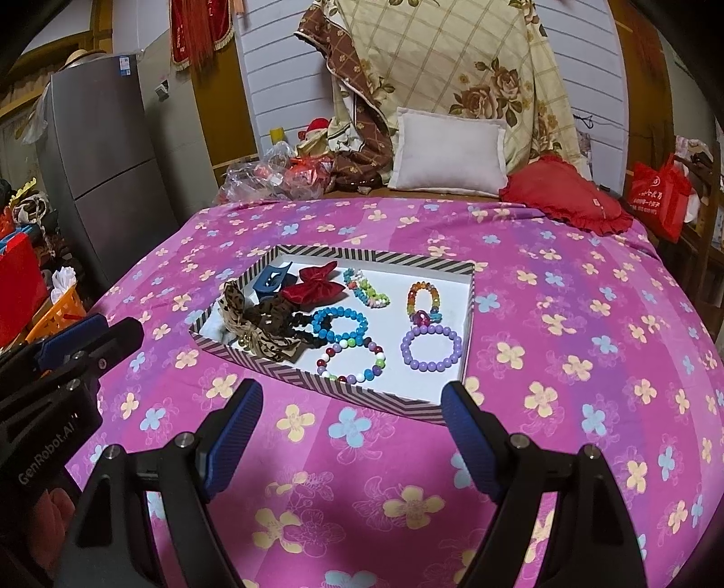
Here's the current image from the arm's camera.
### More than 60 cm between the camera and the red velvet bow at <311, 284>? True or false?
false

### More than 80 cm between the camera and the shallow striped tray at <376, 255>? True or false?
false

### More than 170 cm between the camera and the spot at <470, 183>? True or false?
false

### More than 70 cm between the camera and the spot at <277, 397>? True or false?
false

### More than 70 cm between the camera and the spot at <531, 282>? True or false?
false

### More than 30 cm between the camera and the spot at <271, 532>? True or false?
false

